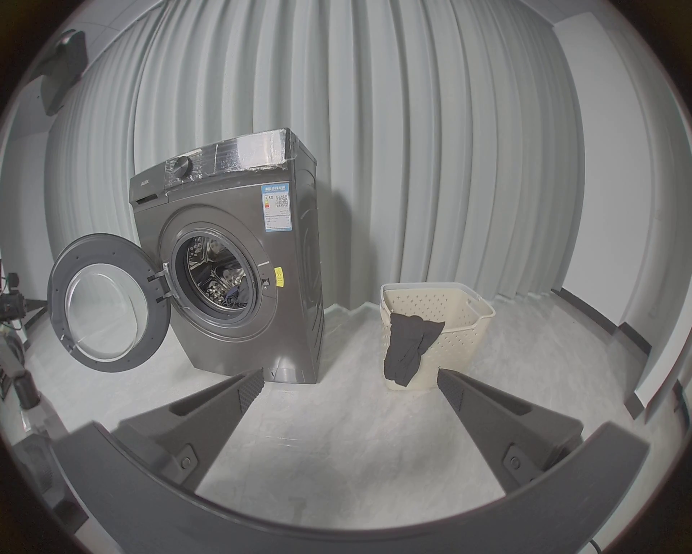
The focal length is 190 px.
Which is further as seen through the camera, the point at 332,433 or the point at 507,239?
the point at 507,239

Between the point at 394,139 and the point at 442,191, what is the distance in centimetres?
39.0

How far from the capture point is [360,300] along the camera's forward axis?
1.183 m

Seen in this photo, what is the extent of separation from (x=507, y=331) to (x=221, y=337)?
4.805ft

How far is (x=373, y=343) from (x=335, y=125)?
3.684ft

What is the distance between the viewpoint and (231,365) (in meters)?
0.634

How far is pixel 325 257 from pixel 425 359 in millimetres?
711

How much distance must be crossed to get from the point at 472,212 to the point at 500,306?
0.747m

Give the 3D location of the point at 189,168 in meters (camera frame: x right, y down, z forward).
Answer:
(-0.395, -0.272, 0.341)

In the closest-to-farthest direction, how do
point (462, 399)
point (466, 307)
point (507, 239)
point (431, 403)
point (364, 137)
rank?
point (462, 399) < point (431, 403) < point (466, 307) < point (364, 137) < point (507, 239)

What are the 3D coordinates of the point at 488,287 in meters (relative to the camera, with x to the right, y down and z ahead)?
(1.026, 0.074, 1.162)

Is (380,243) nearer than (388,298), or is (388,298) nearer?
(388,298)

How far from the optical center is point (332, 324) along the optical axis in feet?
3.483

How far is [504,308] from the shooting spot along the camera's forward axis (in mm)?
1115

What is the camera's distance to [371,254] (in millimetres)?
1098

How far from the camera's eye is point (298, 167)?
1.410 ft

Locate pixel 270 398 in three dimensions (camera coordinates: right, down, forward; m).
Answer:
(-0.292, 0.465, 0.613)

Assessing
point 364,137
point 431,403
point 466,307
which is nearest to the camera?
point 431,403

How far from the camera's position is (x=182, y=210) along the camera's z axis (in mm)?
404

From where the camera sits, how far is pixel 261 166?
0.356 metres

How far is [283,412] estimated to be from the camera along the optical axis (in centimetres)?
56.3

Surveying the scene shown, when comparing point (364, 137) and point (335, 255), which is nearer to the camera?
point (364, 137)

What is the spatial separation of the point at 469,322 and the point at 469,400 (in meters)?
0.740
